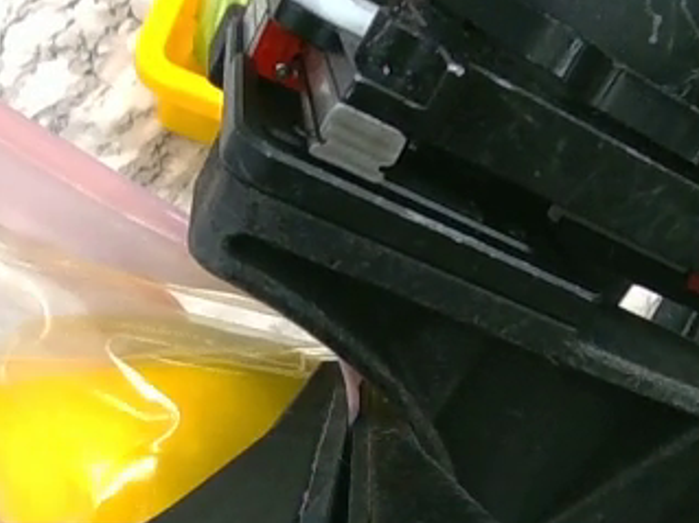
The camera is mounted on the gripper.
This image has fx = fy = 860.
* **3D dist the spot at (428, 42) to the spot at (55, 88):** 366 millimetres
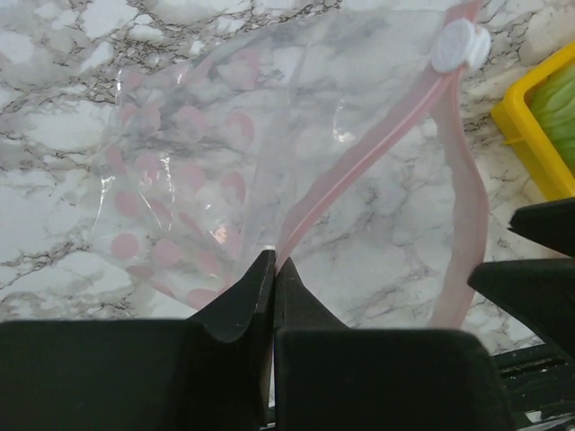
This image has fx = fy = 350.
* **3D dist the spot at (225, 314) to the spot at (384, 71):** 351 millimetres
